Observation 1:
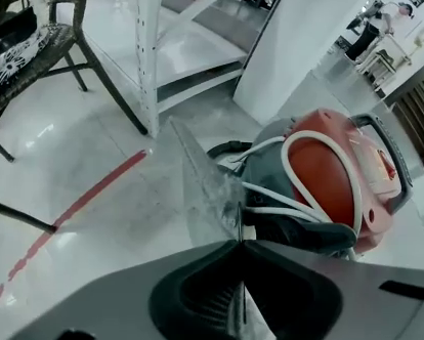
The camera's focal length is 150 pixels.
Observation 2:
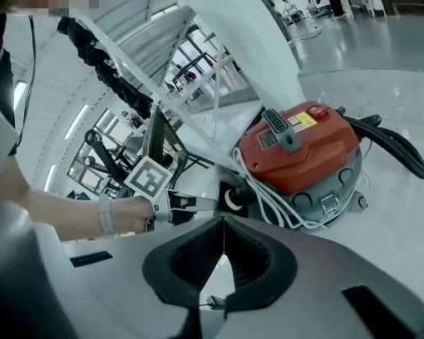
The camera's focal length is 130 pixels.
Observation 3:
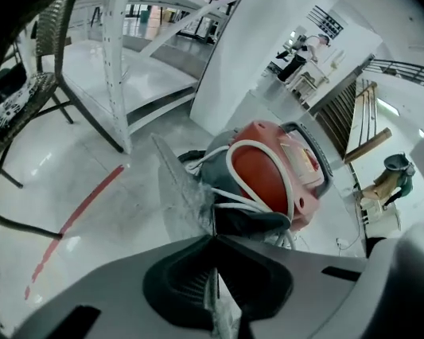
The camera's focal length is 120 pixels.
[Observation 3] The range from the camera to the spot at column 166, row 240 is thirty-seven centimetres.
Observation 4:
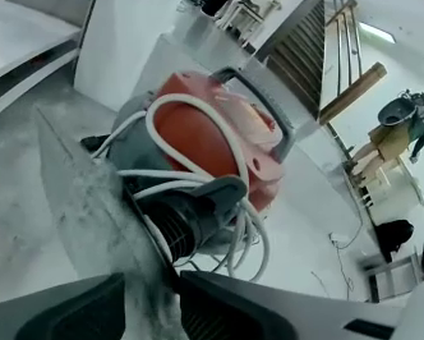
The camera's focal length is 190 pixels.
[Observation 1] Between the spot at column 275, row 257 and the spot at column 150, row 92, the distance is forty-three centimetres.
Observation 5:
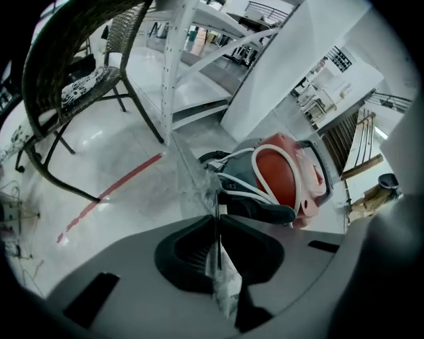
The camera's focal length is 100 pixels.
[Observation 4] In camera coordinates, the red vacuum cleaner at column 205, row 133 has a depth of seventeen centimetres.
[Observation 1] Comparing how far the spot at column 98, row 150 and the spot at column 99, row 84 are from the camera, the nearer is the spot at column 98, row 150.
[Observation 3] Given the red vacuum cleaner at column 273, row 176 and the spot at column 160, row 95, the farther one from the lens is the spot at column 160, row 95.
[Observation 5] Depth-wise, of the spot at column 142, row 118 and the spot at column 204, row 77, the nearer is the spot at column 142, row 118.
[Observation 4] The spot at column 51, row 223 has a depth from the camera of thirty-two centimetres.
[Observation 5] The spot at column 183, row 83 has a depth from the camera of fifty-one centimetres.
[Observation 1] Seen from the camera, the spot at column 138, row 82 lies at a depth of thirty-nine centimetres.
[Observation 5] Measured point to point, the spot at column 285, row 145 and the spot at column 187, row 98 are fifty-three centimetres apart.
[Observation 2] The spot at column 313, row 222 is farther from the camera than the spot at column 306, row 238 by sixteen centimetres.
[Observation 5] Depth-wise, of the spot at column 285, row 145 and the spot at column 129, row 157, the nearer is the spot at column 285, row 145.
